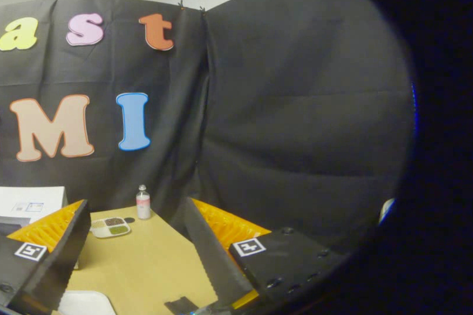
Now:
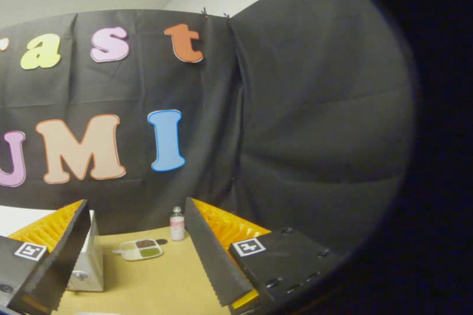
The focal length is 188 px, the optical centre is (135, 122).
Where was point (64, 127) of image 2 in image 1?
[37, 107]
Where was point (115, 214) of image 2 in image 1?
[84, 191]
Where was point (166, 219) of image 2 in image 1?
[132, 198]
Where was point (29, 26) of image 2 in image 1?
[9, 9]
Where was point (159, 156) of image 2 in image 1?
[126, 136]
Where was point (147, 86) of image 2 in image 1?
[118, 70]
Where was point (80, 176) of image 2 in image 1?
[51, 154]
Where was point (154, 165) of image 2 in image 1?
[121, 145]
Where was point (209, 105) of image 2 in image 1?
[175, 90]
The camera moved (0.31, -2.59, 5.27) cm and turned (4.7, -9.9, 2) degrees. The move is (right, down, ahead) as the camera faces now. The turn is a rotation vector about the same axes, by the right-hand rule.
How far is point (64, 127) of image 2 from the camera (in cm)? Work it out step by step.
Match in image 1: (37, 107)
Lens distortion: too large to triangulate
Depth ~ 80.6 cm
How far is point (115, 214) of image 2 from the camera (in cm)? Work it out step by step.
Match in image 1: (84, 191)
Lens distortion: too large to triangulate
Depth ~ 79.1 cm
